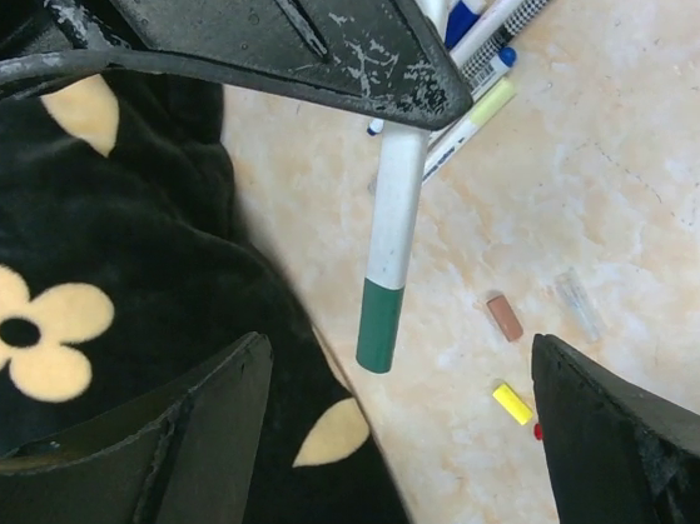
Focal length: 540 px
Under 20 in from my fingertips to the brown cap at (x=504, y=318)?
yes
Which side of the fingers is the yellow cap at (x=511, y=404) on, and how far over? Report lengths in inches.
3.0 in to the right
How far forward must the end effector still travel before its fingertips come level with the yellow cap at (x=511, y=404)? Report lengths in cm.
9.6 cm
